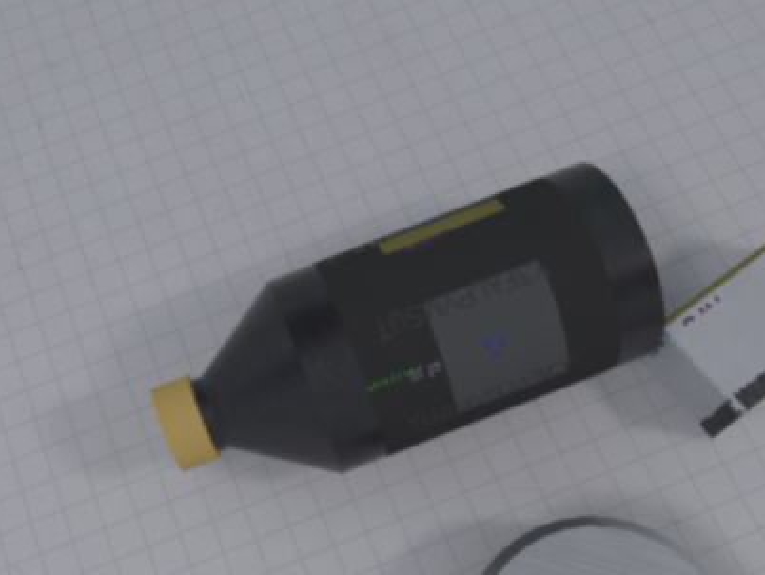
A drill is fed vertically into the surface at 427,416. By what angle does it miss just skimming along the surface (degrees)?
24 deg
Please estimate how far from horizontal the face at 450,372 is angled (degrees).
44 deg
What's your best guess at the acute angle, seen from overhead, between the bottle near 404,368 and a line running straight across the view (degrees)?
22 deg
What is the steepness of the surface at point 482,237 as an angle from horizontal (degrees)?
19 deg
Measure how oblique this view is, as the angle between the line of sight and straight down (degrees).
23 deg
